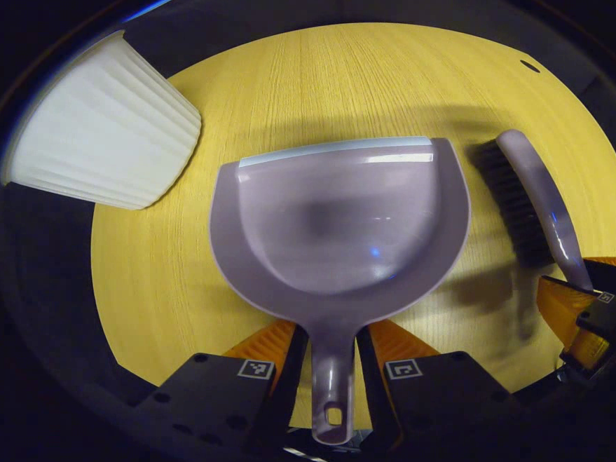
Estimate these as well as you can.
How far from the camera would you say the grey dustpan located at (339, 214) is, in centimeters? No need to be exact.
15 centimeters

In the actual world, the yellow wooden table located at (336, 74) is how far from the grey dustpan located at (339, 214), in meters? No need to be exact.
0.17 meters

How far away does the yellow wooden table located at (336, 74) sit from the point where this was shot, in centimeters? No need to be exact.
17 centimeters

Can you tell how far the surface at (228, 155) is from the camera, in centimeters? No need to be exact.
19 centimeters

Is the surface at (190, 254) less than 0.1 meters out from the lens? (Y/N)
N

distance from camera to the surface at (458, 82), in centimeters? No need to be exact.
14 centimeters

